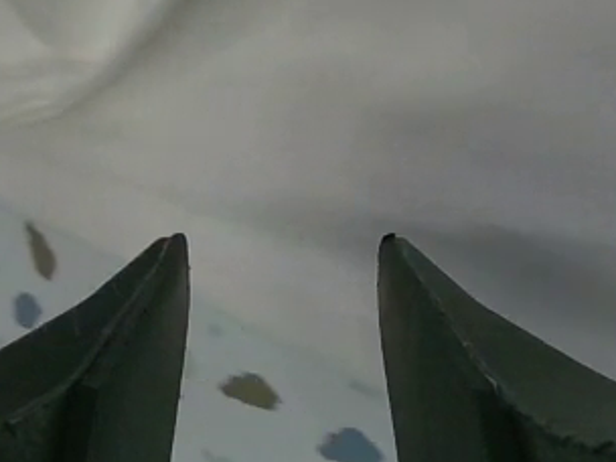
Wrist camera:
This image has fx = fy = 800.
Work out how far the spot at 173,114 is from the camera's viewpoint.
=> 20.3cm
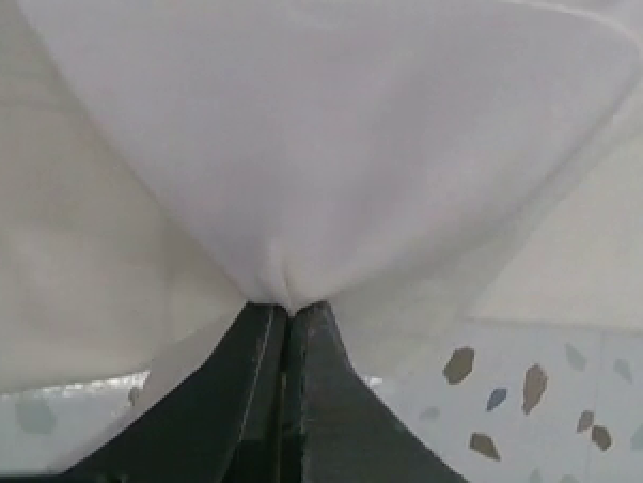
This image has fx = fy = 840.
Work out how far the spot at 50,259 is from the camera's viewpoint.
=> 27.6cm
